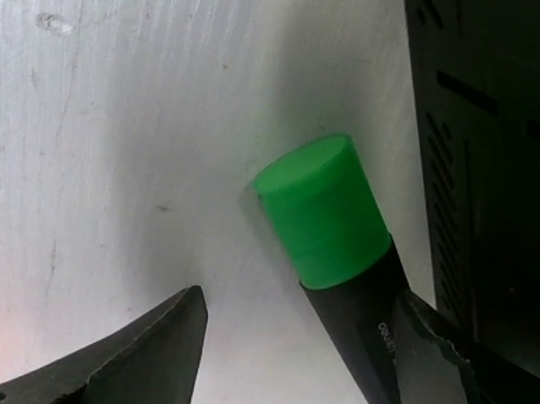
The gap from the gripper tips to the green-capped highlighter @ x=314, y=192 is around 36 mm.
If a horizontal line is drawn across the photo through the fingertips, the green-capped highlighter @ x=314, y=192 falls above it.
